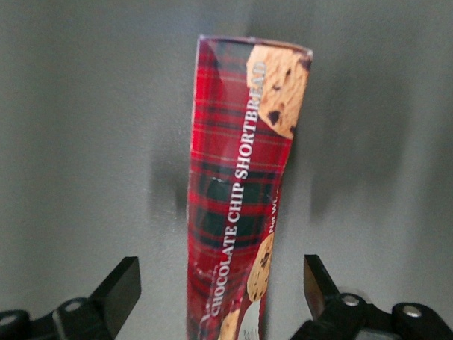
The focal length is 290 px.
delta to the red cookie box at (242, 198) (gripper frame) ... 12 millimetres right; 50 millimetres up; 55 millimetres back.
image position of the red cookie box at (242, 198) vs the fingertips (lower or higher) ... Higher.
